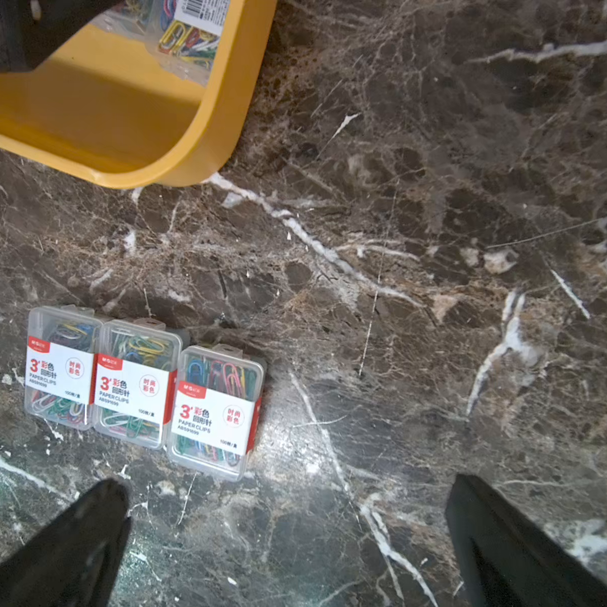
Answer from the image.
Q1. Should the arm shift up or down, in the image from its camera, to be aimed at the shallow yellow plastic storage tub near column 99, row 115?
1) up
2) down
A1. 1

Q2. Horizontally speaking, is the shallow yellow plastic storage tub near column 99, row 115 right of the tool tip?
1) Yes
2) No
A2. 2

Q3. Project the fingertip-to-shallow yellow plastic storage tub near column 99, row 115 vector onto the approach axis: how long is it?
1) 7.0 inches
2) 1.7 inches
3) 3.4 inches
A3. 1

